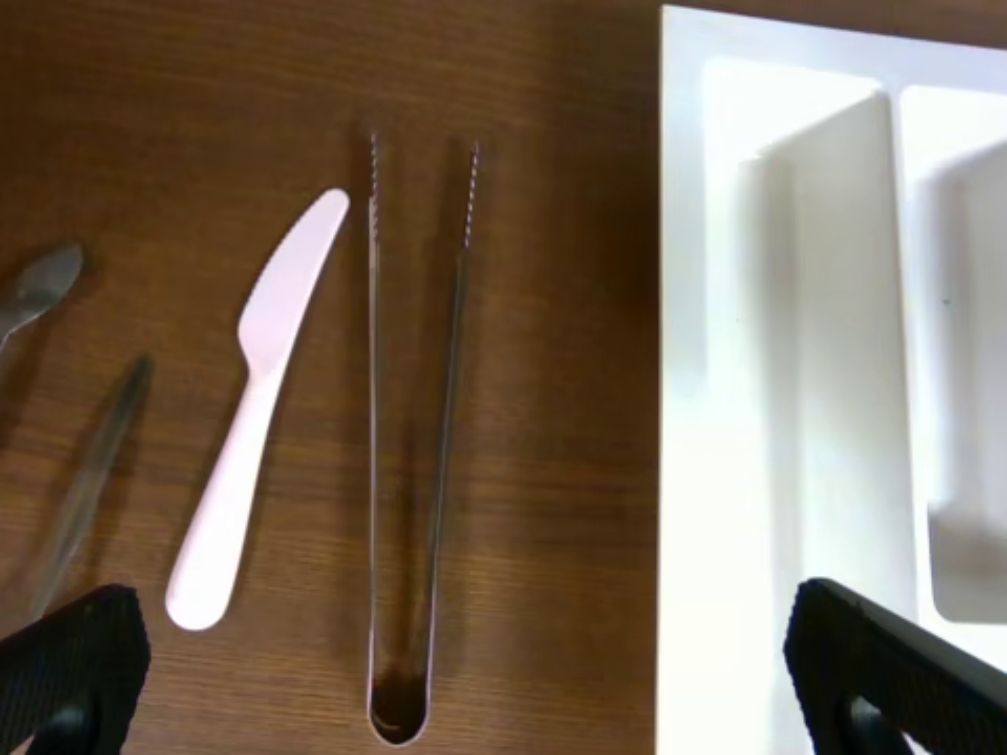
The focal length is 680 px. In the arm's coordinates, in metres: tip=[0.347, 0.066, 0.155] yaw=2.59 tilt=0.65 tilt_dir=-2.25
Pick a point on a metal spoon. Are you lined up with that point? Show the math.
Metal spoon: at (43, 284)
Where the gripper would land if it went straight down: (427, 550)
Offset right in the image: about -0.147 m
Offset up in the image: about 0.097 m
Image right, in the arm's axes = (cos(yaw), sin(yaw)) = (cos(2.59), sin(2.59)) = (-0.852, 0.524)
Image up, in the arm's axes = (-sin(yaw), cos(yaw)) = (-0.524, -0.852)
Move = offset right * image right + offset up * image up = -0.147 * (-0.852, 0.524) + 0.097 * (-0.524, -0.852) = (0.074, -0.160) m
New position = tip + move = (0.347, 0.066) + (0.074, -0.160) = (0.421, -0.094) m
Distance to move = sqrt(0.074^2 + (-0.160)^2) = 0.176 m
Lined up (within 0.02 m)? 0.176 >= 0.02, so no
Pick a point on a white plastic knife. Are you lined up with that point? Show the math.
White plastic knife: at (275, 305)
Where the gripper would land if it went straight down: (427, 550)
Offset right in the image: about -0.060 m
Offset up in the image: about 0.092 m
Image right, in the arm's axes = (cos(yaw), sin(yaw)) = (cos(2.59), sin(2.59)) = (-0.852, 0.524)
Image up, in the arm's axes = (-sin(yaw), cos(yaw)) = (-0.524, -0.852)
Move = offset right * image right + offset up * image up = -0.060 * (-0.852, 0.524) + 0.092 * (-0.524, -0.852) = (0.003, -0.110) m
New position = tip + move = (0.347, 0.066) + (0.003, -0.110) = (0.350, -0.044) m
Distance to move = sqrt(0.003^2 + (-0.110)^2) = 0.110 m
Lined up (within 0.02 m)? 0.110 >= 0.02, so no
